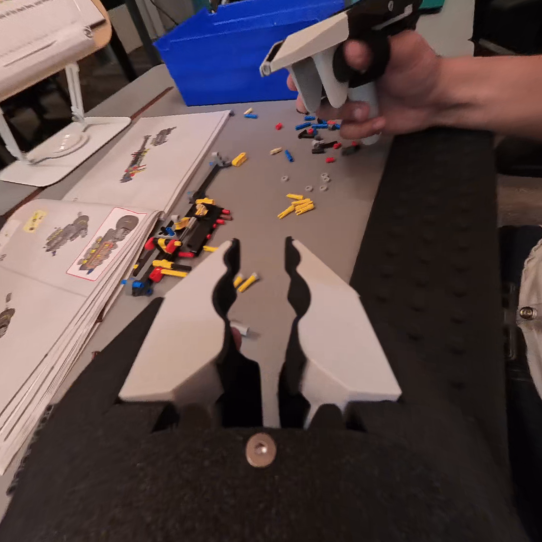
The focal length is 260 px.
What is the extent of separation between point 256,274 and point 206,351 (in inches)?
6.69

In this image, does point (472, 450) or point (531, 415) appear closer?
point (472, 450)

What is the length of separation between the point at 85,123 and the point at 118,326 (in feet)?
1.682

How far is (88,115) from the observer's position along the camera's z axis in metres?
0.573

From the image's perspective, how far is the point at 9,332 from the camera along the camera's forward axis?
0.245 m

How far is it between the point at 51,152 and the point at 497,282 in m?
0.683

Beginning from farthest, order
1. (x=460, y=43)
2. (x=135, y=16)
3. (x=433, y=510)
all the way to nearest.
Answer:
1. (x=135, y=16)
2. (x=460, y=43)
3. (x=433, y=510)

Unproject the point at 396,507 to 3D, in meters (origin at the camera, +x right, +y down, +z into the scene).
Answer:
(0.021, 0.040, 0.043)

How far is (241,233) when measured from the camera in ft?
0.919

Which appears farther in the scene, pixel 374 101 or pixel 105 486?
pixel 374 101

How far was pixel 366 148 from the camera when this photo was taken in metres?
0.331

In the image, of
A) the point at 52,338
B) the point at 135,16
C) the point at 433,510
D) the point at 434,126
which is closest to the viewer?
the point at 433,510

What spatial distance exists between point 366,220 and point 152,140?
1.280 feet

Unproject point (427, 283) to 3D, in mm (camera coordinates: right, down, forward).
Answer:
(113, 9, 190)

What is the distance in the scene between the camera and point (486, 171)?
247mm

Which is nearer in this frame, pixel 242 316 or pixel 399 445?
pixel 399 445

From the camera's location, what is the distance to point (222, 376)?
0.070 meters

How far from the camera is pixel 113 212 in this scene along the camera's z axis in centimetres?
31.2

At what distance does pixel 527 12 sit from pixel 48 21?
1061 mm

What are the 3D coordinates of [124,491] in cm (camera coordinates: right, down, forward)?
(-2.6, 3.8, 4.3)

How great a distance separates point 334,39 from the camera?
190 millimetres

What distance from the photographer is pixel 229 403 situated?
0.597 ft
